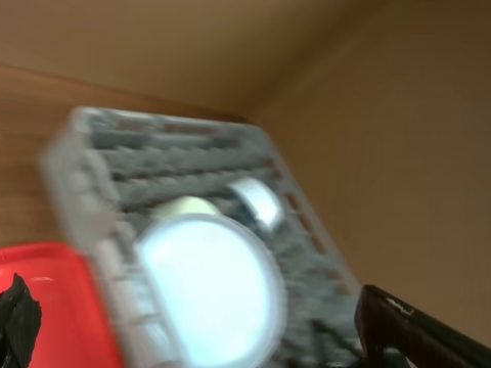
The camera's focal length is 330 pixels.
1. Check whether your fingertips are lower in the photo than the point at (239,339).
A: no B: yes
A
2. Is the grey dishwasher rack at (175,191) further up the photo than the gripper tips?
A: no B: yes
B
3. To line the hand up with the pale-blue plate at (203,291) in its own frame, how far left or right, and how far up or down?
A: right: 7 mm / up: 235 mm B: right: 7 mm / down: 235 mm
B
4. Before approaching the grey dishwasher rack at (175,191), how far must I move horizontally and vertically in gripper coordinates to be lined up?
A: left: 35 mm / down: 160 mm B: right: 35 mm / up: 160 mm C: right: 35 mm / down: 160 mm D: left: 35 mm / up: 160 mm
A
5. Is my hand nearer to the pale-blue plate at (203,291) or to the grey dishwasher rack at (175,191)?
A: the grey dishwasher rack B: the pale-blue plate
B
